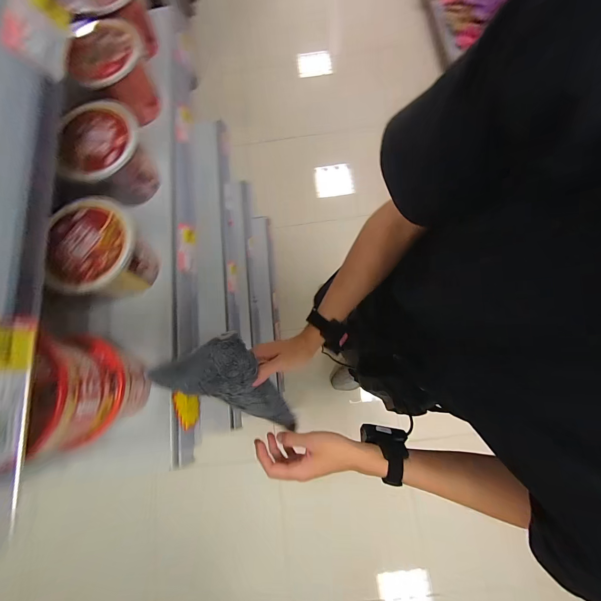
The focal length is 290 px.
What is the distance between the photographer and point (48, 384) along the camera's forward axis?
0.280 m

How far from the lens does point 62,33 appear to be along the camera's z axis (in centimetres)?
26.5

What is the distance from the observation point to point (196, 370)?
43.3 cm

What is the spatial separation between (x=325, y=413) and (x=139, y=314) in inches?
44.26

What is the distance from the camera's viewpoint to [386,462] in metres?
0.411

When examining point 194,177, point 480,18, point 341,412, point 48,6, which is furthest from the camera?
point 480,18

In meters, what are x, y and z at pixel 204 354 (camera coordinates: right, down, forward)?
(-0.145, 0.082, 0.444)

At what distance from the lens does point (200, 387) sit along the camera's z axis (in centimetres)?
43.2

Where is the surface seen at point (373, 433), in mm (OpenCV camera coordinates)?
(117, 214, 473)

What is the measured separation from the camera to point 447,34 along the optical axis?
1.665 metres

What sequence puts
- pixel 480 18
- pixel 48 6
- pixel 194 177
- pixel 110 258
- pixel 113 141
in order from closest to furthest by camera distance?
pixel 48 6, pixel 110 258, pixel 113 141, pixel 194 177, pixel 480 18

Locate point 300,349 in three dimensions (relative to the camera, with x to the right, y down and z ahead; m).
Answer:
(0.000, 0.079, 0.472)

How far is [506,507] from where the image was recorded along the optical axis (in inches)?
14.40

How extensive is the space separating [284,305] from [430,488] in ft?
3.707

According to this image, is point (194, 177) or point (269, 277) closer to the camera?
point (194, 177)

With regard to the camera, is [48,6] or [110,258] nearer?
[48,6]

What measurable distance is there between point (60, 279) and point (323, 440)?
0.419m

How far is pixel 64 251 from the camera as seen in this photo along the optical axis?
1.314 ft

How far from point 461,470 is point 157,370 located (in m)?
0.443

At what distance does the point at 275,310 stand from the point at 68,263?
1073 millimetres

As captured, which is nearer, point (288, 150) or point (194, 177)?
point (194, 177)

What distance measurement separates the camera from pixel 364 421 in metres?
1.321

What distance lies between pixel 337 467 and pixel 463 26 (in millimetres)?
2407
